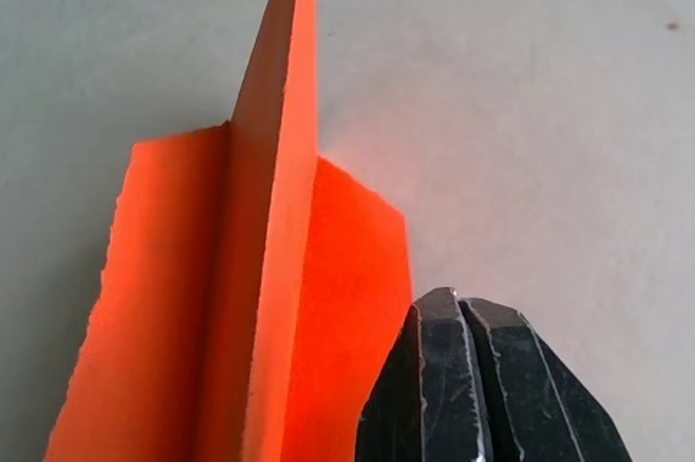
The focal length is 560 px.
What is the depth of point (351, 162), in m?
0.159
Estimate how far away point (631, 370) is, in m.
0.130
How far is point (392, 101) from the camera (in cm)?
16.9
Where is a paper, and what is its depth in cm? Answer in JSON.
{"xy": [254, 300], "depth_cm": 9.3}
